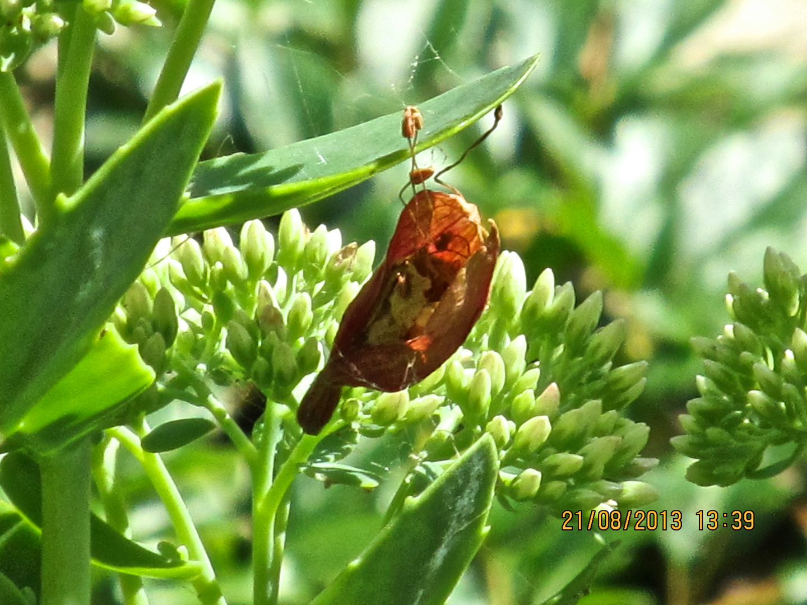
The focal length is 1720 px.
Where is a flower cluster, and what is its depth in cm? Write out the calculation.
Location: (457, 404)
Edge pixels: (134, 287), (647, 432)
Apparent size = sqrt((647 - 134)^2 + (432 - 287)^2) = 533 px
True size: about 6.2 cm
Depth = focal length * true size / apparent size = 1720 * 6.2 / 533 = 20.0 cm
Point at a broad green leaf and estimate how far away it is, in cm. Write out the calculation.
Location: (329, 157)
Edge pixels: (168, 231), (536, 60)
Apparent size = sqrt((536 - 168)^2 + (231 - 60)^2) = 406 px
True size: about 4.0 cm
Depth = focal length * true size / apparent size = 1720 * 4.0 / 406 = 16.9 cm
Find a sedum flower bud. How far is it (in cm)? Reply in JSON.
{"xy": [291, 240], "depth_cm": 21.0}
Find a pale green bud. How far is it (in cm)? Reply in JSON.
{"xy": [508, 285], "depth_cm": 20.6}
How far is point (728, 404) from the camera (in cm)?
20.6
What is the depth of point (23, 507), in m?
0.181
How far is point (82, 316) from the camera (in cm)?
15.5
